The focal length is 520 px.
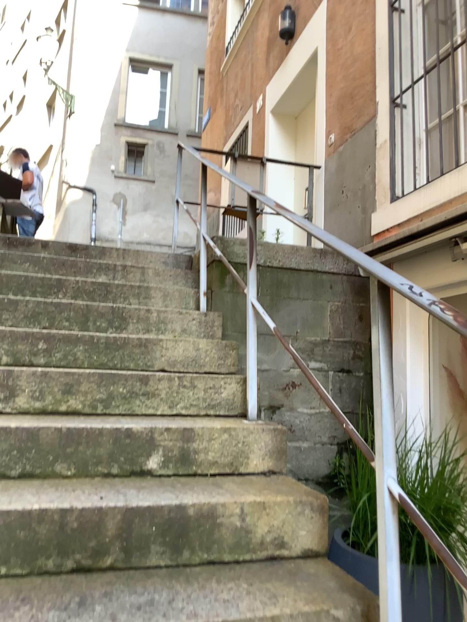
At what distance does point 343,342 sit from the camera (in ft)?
10.9

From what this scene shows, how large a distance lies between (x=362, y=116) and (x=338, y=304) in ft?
4.69

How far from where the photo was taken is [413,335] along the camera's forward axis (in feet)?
9.46

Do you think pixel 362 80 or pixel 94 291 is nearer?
pixel 94 291

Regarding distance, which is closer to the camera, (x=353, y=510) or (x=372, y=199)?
(x=353, y=510)

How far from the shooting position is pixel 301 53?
16.1 feet

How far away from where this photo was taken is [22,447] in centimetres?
161

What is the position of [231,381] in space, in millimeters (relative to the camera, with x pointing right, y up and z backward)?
(-15, -310, -2215)

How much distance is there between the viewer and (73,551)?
1.32 m

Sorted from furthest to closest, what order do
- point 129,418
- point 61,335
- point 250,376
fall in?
point 61,335 → point 250,376 → point 129,418

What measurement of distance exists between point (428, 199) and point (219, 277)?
4.42ft

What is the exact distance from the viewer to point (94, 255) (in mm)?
3373

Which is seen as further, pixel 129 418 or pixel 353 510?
pixel 353 510

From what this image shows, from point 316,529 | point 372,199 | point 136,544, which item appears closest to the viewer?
point 136,544

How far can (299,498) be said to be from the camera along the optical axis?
5.16ft

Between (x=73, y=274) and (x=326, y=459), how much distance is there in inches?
74.2

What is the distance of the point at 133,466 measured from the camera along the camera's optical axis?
5.56 ft

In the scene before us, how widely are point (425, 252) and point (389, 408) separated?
1898 millimetres

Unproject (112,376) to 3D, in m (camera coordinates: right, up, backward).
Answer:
(-0.49, -0.27, -2.07)

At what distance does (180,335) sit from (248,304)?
729mm

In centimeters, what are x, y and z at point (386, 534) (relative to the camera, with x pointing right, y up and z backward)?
(31, -46, -106)

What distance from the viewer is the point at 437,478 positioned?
1919mm

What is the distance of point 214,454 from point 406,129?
2567mm
